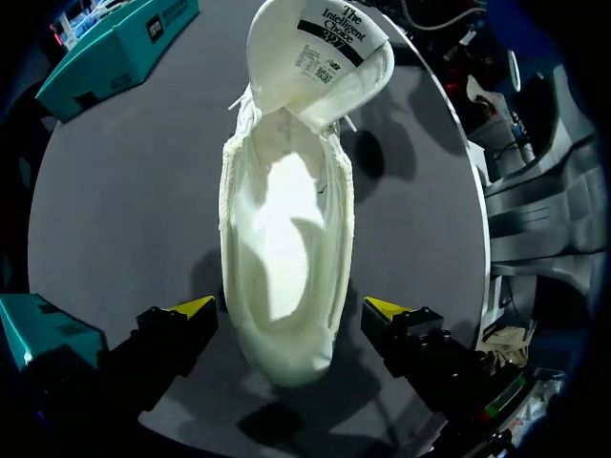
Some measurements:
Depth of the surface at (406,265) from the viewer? 0.216 metres
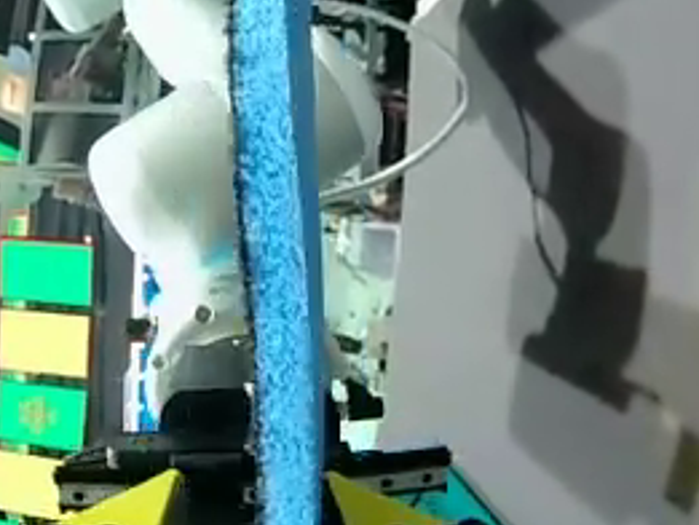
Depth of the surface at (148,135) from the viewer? 0.303 metres
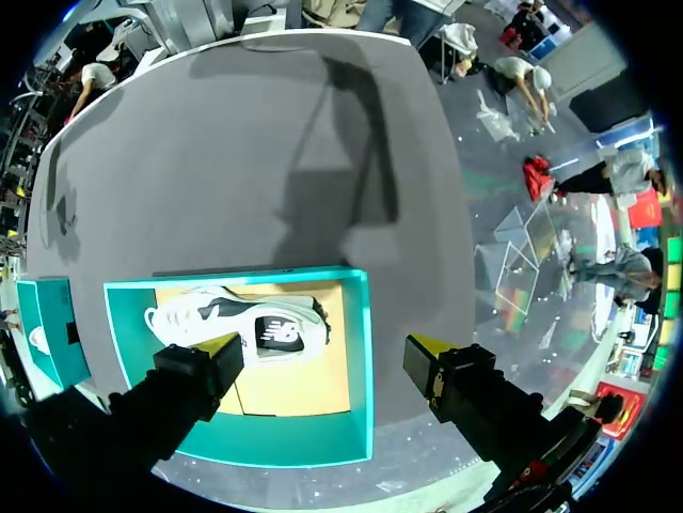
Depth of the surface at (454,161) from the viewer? 0.412 metres
